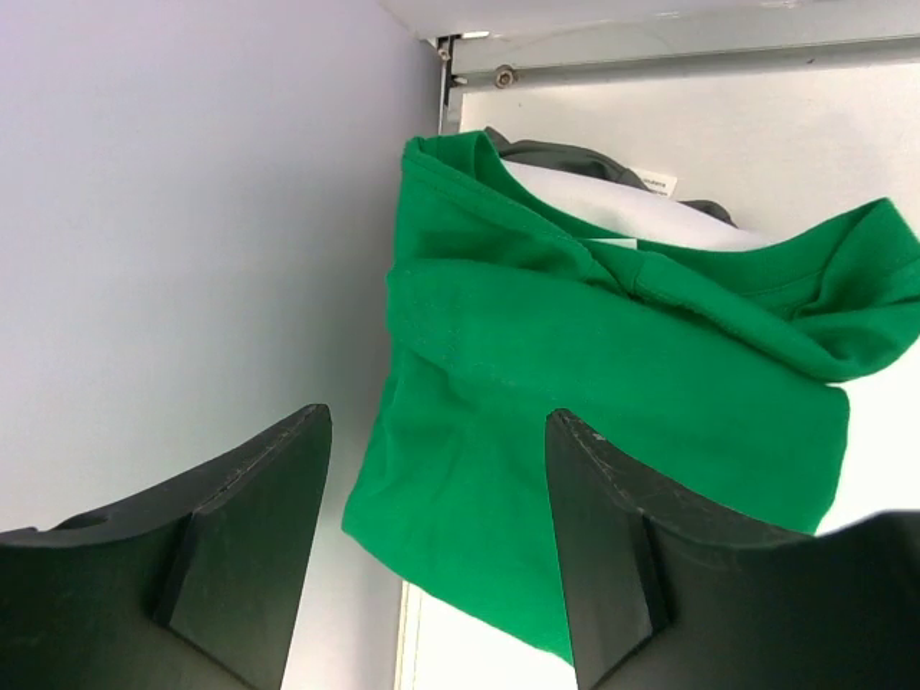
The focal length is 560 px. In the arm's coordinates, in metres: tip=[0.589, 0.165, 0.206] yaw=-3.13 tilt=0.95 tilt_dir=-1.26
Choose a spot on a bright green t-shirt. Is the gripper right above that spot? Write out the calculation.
Bright green t-shirt: pixel (633, 410)
Going straight down, the gripper lands at: (525, 397)
Error right in the image ≈ 0.043 m
Error up in the image ≈ -0.004 m
Image right, in the arm's axes = (cos(yaw), sin(yaw)) = (cos(-3.13), sin(-3.13)) = (-1.000, -0.012)
Image up, in the arm's axes = (-sin(yaw), cos(yaw)) = (0.012, -1.000)
Move = error right × image right + error up × image up = 0.043 × (-1.000, -0.012) + (-0.004) × (0.012, -1.000) = (-0.043, 0.003) m
Target = tip + move = (0.589, 0.165) + (-0.043, 0.003) = (0.546, 0.168) m
Length of the move = √((-0.043)² + 0.003²) = 0.043 m
Lined up (within 0.02 m)? 0.043 ≥ 0.02, so no
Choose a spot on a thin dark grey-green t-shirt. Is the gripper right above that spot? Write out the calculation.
Thin dark grey-green t-shirt: pixel (561, 154)
Going straight down, the gripper lands at: (525, 397)
Error right in the image ≈ 0.000 m
Error up in the image ≈ 0.127 m
Image right, in the arm's axes = (cos(yaw), sin(yaw)) = (cos(-3.13), sin(-3.13)) = (-1.000, -0.012)
Image up, in the arm's axes = (-sin(yaw), cos(yaw)) = (0.012, -1.000)
Move = error right × image right + error up × image up = 0.000 × (-1.000, -0.012) + 0.127 × (0.012, -1.000) = (0.002, -0.127) m
Target = tip + move = (0.589, 0.165) + (0.002, -0.127) = (0.591, 0.038) m
Length of the move = √(0.002² + (-0.127)²) = 0.127 m
Lined up (within 0.02 m)? 0.127 ≥ 0.02, so no
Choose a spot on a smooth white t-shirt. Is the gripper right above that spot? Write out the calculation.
Smooth white t-shirt: pixel (640, 219)
Going straight down, the gripper lands at: (525, 397)
Error right in the image ≈ 0.043 m
Error up in the image ≈ 0.081 m
Image right, in the arm's axes = (cos(yaw), sin(yaw)) = (cos(-3.13), sin(-3.13)) = (-1.000, -0.012)
Image up, in the arm's axes = (-sin(yaw), cos(yaw)) = (0.012, -1.000)
Move = error right × image right + error up × image up = 0.043 × (-1.000, -0.012) + 0.081 × (0.012, -1.000) = (-0.042, -0.082) m
Target = tip + move = (0.589, 0.165) + (-0.042, -0.082) = (0.547, 0.083) m
Length of the move = √((-0.042)² + (-0.082)²) = 0.092 m
Lined up (within 0.02 m)? 0.092 ≥ 0.02, so no
